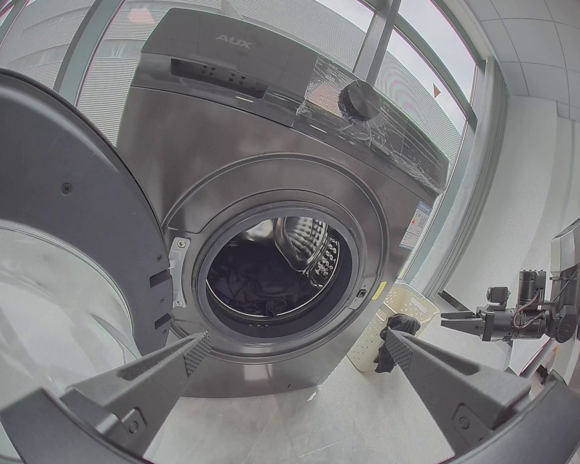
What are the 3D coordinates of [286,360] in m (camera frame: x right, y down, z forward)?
(-0.011, 0.329, 0.417)

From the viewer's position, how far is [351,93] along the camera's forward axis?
0.211m

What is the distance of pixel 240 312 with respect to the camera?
1.363 feet

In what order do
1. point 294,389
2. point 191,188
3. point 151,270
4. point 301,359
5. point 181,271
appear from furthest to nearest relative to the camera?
point 294,389, point 301,359, point 181,271, point 191,188, point 151,270

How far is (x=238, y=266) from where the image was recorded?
52.7 cm

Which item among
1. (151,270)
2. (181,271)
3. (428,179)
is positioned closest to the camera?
(151,270)

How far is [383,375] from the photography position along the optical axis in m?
0.668

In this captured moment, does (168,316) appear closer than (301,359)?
Yes

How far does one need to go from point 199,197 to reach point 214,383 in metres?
0.475

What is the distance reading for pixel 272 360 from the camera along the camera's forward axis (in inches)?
15.85

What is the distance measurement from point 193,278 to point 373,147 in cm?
34.6

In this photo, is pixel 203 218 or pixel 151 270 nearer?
pixel 151 270

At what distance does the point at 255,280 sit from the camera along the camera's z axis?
0.489 metres

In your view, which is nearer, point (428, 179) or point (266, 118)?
point (266, 118)

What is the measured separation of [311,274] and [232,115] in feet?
1.407

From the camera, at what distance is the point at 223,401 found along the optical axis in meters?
0.425

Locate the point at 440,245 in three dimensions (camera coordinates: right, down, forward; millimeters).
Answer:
(1448, 118, 1491)

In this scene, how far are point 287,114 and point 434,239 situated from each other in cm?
204.1

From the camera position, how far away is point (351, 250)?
33.8 centimetres

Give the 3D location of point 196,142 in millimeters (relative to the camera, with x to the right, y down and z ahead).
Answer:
(-112, -108, 199)

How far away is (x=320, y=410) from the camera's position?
47.5cm

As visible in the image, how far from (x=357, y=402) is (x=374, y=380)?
0.523ft

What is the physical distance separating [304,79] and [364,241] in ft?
0.945
